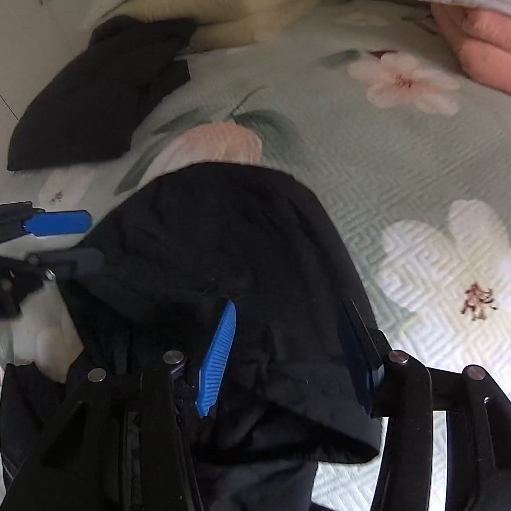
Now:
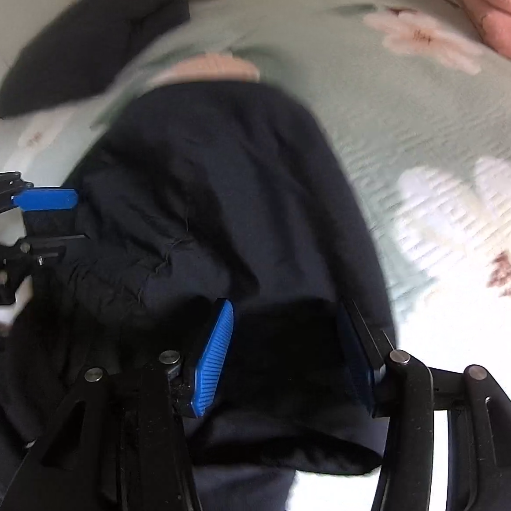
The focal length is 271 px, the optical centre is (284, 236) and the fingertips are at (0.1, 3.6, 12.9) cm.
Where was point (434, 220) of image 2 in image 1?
[412, 267]
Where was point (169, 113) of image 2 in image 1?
[184, 186]
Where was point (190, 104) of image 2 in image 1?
[203, 179]
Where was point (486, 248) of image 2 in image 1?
[457, 283]
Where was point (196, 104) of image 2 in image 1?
[208, 179]
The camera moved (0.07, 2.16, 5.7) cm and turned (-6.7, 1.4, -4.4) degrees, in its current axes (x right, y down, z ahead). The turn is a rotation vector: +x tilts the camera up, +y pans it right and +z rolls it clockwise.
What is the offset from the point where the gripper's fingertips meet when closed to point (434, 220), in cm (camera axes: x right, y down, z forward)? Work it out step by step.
Same point in image 1: (412, 267)
Lens distortion: too large to triangulate
Depth by eye ≈ 17.7 cm
Right of the camera ≈ 11.0 cm
Down from the camera ≈ -1.1 cm
From the fingertips = (right, down, depth) - fingertips = (11.0, -1.1, 17.7) - (0.1, 3.6, 12.9) = (10.9, -4.7, 4.8) cm
Would closing now pinch that exact spot? no
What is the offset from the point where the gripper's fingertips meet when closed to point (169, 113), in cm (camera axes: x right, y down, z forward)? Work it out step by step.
Same point in image 1: (184, 186)
Lens distortion: too large to triangulate
Depth by eye ≈ 16.5 cm
Right of the camera ≈ -8.1 cm
Down from the camera ≈ -8.7 cm
From the fingertips = (right, down, depth) - fingertips = (-8.1, -8.7, 16.5) - (0.1, 3.6, 12.9) = (-8.2, -12.3, 3.6) cm
Would closing now pinch that exact spot? no
